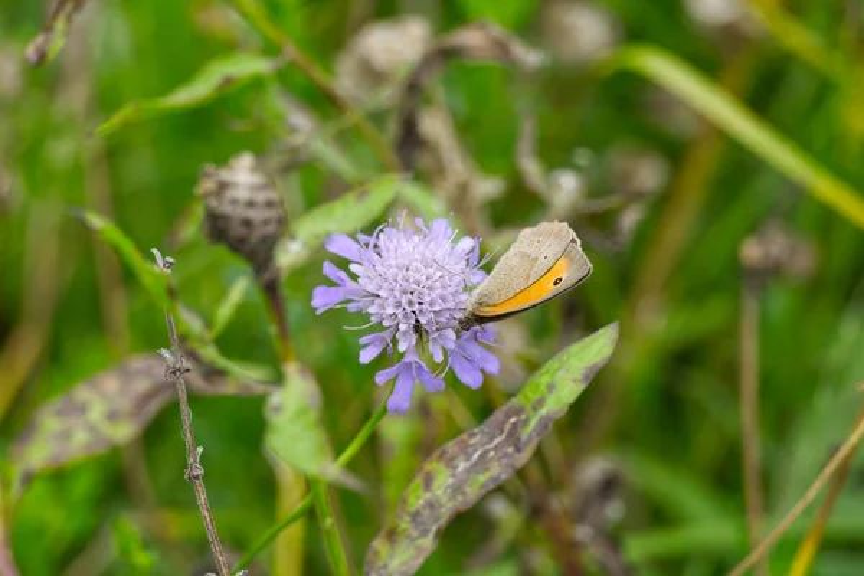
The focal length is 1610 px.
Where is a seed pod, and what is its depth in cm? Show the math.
Position in the image: (242, 209)
Edge pixels: (225, 166), (268, 272)
Span in pixels = sqrt((268 - 225)**2 + (272 - 166)**2) = 114 px
Physical span ~ 1.9 cm
Depth = focal length * physical span / span in pixels = 1610 * 1.9 / 114 = 26.8 cm
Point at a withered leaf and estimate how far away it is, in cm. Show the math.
Position in the image: (105, 412)
Edge pixels: (10, 455), (267, 386)
Span in pixels = sqrt((267 - 10)**2 + (455 - 386)**2) = 266 px
Physical span ~ 4.7 cm
Depth = focal length * physical span / span in pixels = 1610 * 4.7 / 266 = 28.4 cm
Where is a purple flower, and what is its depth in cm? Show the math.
Position in the image: (412, 304)
Edge pixels: (372, 235), (473, 388)
Span in pixels = sqrt((473 - 372)**2 + (388 - 235)**2) = 183 px
Physical span ~ 2.7 cm
Depth = focal length * physical span / span in pixels = 1610 * 2.7 / 183 = 23.8 cm
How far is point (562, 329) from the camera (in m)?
0.343
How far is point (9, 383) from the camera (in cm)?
37.7
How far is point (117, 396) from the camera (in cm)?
28.4
